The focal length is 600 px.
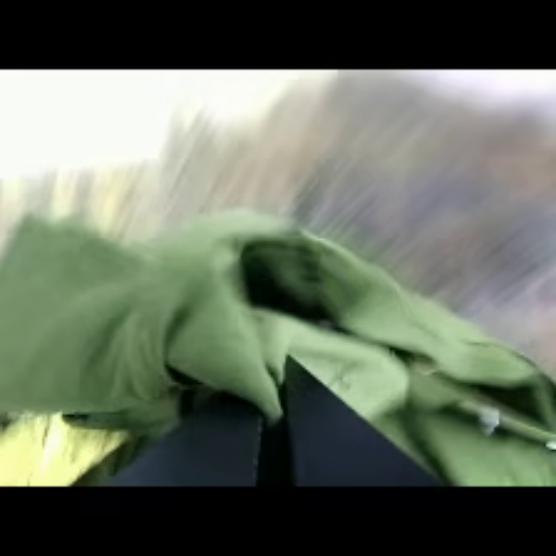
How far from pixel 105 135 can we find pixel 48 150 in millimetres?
38

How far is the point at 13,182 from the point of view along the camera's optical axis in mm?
357

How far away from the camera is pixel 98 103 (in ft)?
1.264

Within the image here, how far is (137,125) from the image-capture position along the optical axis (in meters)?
0.403

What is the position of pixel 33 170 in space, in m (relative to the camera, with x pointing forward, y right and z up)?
(0.364, -0.138, 0.072)

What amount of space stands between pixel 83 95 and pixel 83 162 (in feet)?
0.140

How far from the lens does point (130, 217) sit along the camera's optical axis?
39.2 cm

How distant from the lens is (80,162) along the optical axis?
1.249ft

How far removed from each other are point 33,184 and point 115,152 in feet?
0.193

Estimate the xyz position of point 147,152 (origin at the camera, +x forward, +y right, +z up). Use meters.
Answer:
(0.405, -0.076, 0.092)

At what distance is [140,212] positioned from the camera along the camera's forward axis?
39.6 cm

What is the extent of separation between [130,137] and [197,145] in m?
0.045

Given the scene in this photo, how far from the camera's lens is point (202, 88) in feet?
1.403

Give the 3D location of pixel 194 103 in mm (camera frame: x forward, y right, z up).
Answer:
(426, -46, 132)

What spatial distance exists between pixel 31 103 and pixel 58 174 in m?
0.046

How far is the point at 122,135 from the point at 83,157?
0.032m

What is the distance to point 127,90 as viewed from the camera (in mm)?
397

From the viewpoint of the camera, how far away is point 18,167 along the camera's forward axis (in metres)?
0.360
